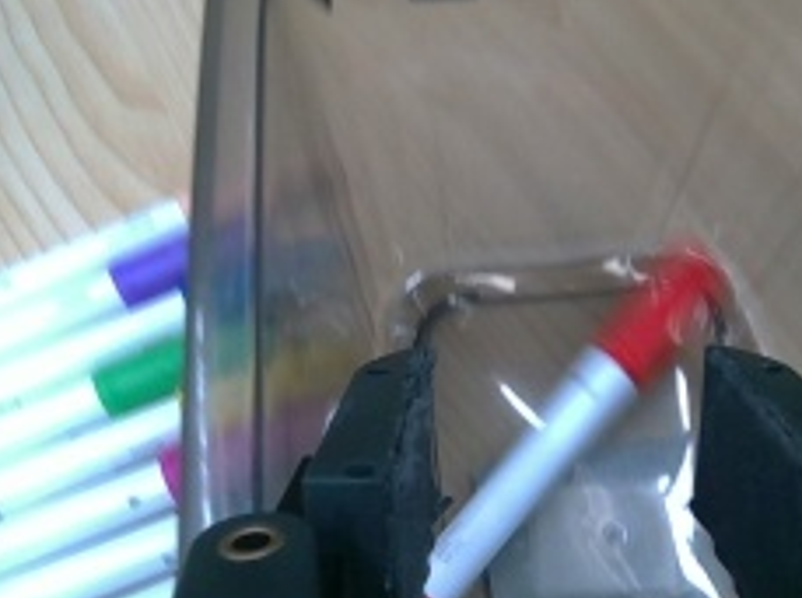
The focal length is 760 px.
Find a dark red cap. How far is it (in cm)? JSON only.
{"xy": [642, 337], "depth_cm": 24.8}
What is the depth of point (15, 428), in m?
0.21
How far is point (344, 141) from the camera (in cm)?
19.6
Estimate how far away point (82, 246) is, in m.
0.24
